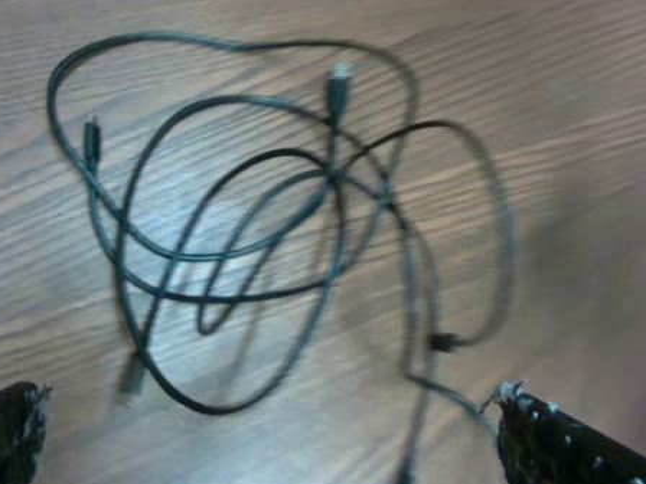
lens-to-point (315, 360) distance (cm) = 32.6
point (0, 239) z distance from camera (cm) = 25.9
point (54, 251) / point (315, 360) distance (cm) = 18.4
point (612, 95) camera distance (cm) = 49.0
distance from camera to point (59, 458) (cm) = 25.5
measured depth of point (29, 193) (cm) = 26.9
